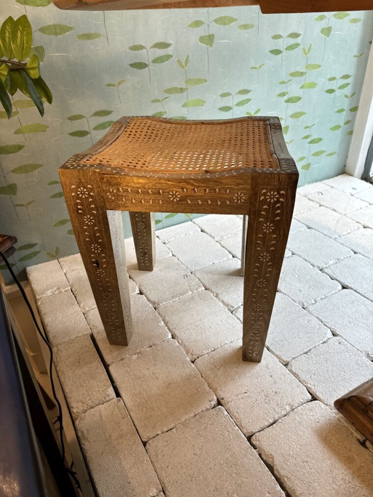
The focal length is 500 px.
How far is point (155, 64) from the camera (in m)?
1.273
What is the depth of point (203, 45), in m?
1.311
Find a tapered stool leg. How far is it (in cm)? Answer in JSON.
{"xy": [264, 256], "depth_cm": 87.2}
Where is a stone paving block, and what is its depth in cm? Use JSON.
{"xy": [251, 387], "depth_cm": 96.6}
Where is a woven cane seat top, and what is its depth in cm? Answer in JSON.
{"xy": [188, 145], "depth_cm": 97.9}
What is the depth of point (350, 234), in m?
1.411
